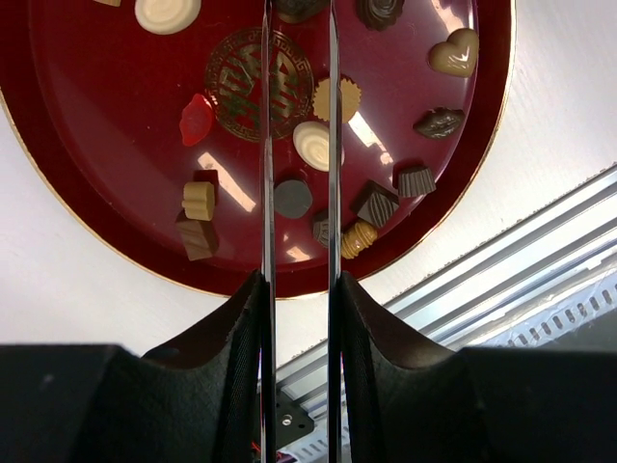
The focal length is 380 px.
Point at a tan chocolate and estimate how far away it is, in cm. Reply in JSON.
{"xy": [453, 57], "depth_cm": 22.8}
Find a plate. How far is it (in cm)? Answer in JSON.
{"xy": [97, 89], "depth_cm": 24.1}
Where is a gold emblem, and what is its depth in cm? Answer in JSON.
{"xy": [234, 65], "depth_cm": 23.6}
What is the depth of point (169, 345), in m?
0.08
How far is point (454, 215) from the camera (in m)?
0.29
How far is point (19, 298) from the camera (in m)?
0.32
